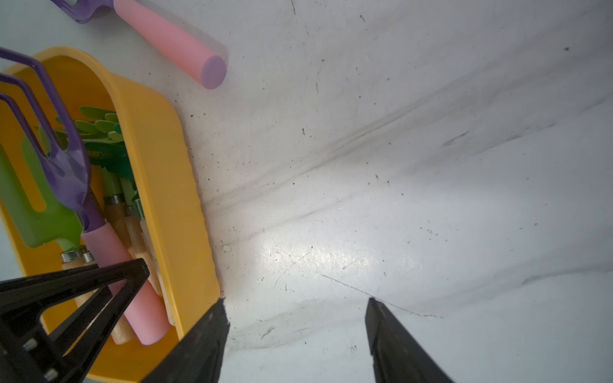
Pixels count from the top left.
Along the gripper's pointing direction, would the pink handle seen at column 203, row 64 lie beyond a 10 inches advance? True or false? False
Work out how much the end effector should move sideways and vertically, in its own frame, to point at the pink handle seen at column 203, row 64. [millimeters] It's 72 millimeters to the left and 95 millimeters up.
